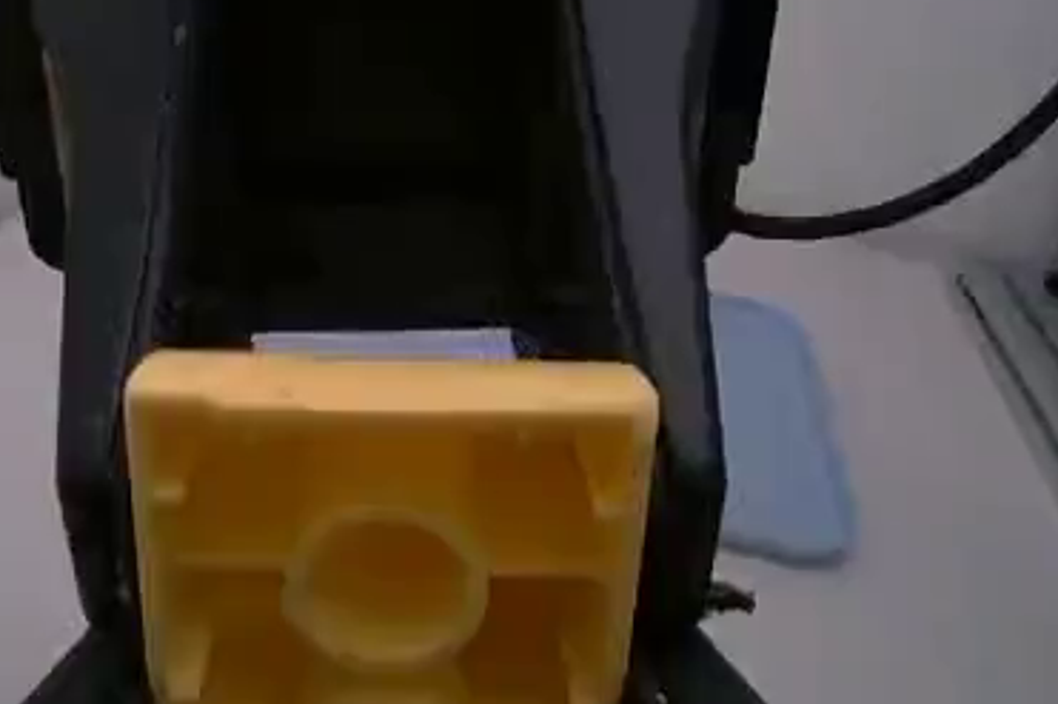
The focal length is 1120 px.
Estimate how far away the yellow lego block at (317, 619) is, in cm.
7.1
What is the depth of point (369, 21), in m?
0.129
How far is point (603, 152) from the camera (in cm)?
8.8
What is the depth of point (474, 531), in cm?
6.8
